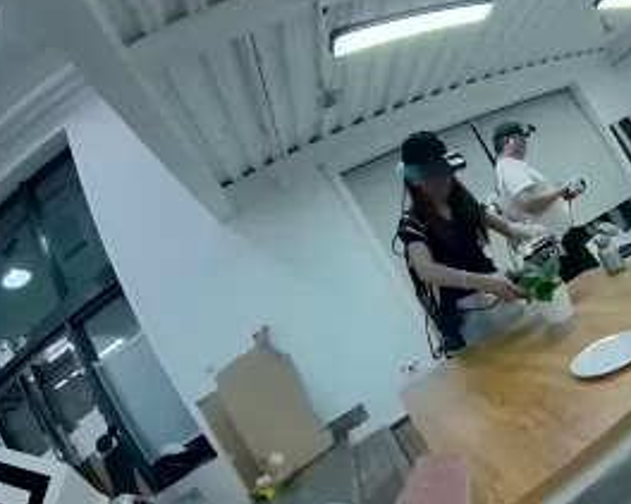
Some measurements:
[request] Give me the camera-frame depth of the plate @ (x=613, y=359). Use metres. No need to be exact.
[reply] ~0.4 m.
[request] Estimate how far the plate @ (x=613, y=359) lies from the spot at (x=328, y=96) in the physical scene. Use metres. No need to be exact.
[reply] ~2.5 m.
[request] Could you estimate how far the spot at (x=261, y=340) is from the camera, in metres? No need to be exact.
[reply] ~3.4 m.
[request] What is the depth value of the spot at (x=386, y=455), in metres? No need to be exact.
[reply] ~2.3 m.
